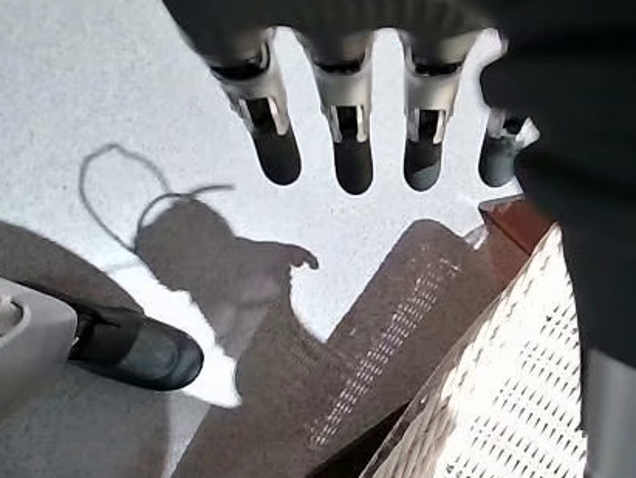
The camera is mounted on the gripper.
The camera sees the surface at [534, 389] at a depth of 28.1 cm.
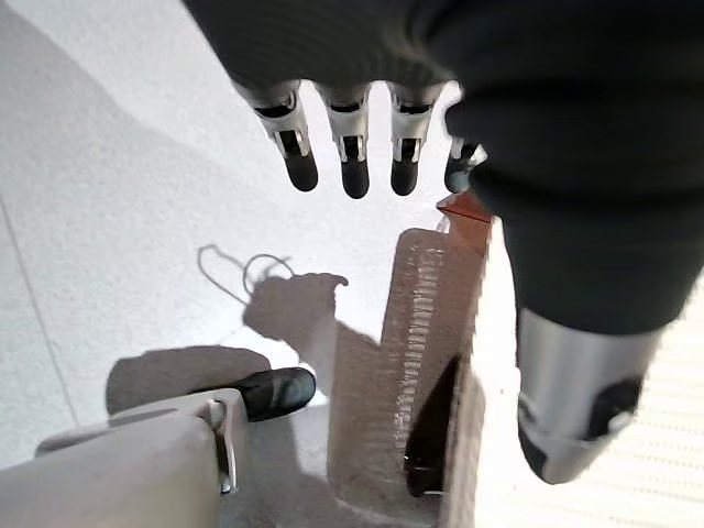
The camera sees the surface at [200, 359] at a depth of 51.2 cm.
